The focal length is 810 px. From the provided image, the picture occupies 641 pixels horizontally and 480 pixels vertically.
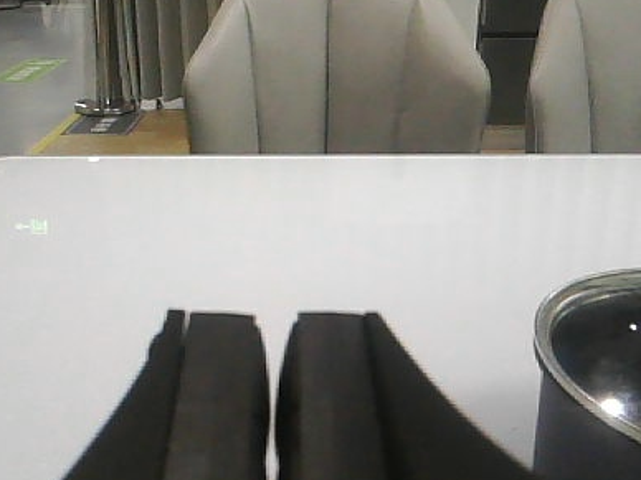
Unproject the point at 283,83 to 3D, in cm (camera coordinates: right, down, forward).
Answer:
(-6.1, -25.8, 131.5)

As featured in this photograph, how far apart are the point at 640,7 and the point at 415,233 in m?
0.832

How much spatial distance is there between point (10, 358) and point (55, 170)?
1.206 feet

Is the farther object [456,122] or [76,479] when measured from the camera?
[456,122]

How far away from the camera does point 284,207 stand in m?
0.749

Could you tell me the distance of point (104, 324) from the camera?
0.543 m

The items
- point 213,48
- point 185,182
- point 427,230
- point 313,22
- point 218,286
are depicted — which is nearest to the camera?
point 218,286

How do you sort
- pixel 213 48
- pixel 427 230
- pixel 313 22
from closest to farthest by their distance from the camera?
pixel 427 230
pixel 213 48
pixel 313 22

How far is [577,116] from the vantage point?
1.269m

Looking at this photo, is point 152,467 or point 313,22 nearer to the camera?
point 152,467

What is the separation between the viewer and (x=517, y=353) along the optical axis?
0.520 m

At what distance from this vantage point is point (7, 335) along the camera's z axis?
0.526 meters

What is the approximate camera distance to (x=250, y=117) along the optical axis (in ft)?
4.248

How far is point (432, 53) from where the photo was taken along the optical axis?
126.6cm

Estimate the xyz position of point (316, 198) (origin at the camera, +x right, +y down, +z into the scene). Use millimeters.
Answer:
(-4, -39, 768)

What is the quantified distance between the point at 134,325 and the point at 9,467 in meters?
0.146

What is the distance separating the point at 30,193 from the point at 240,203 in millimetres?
205

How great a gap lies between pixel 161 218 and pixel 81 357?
0.232 metres

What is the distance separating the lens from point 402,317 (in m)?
0.562

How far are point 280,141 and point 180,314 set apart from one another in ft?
4.043

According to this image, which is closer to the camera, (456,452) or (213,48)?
(456,452)

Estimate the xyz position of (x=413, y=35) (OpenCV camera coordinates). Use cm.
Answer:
(14.9, -32.8, 128.6)

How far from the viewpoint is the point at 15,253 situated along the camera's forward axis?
25.31 inches
